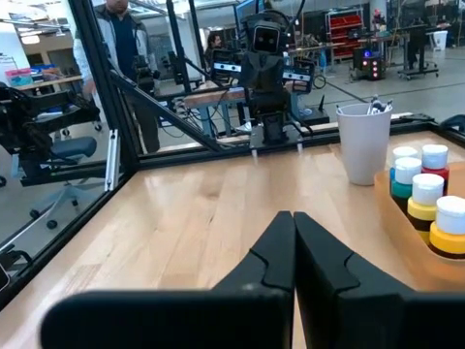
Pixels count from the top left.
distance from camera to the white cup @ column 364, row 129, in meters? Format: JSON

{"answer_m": 0.482}

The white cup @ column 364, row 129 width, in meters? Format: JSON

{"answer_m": 0.072}

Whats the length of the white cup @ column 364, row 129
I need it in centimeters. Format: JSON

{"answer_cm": 13.8}

